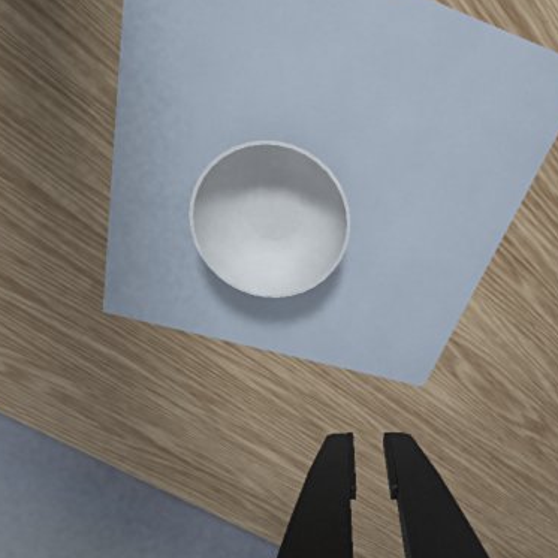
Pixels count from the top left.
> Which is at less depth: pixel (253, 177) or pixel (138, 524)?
pixel (253, 177)
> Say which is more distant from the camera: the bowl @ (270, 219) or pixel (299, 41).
bowl @ (270, 219)
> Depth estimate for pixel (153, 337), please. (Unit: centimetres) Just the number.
47.2
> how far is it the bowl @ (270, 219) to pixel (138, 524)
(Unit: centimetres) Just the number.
52.2
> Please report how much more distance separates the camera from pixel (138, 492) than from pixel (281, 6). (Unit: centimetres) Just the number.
31.7
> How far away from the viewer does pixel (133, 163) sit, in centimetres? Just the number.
39.6
